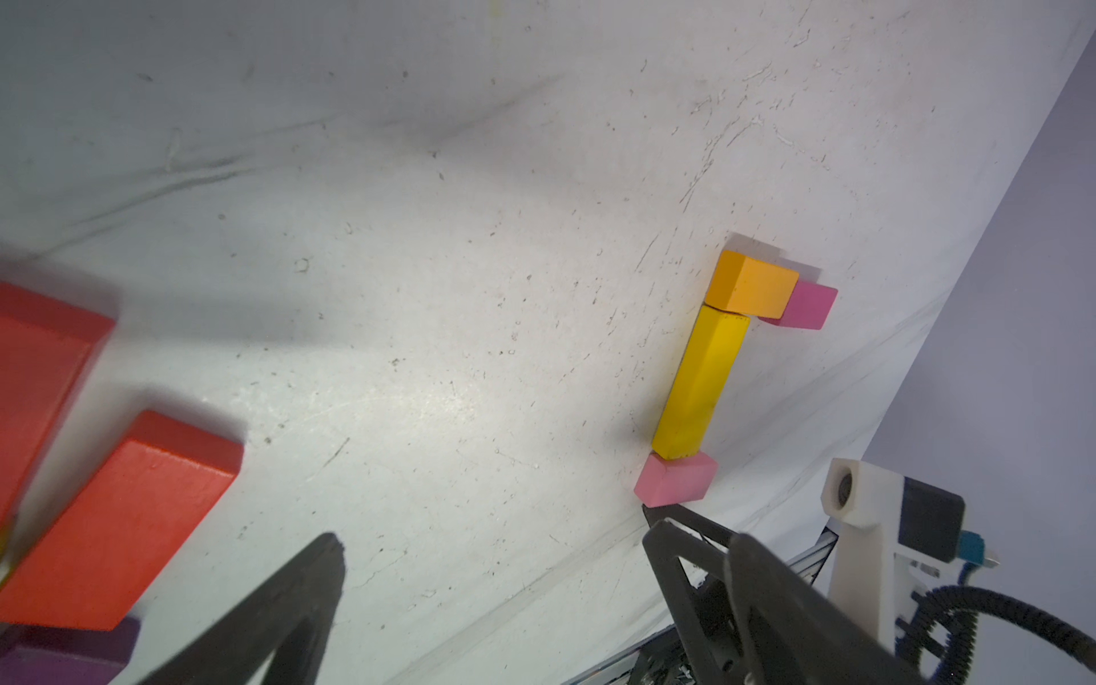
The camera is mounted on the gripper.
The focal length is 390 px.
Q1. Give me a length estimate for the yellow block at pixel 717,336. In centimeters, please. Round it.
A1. 9

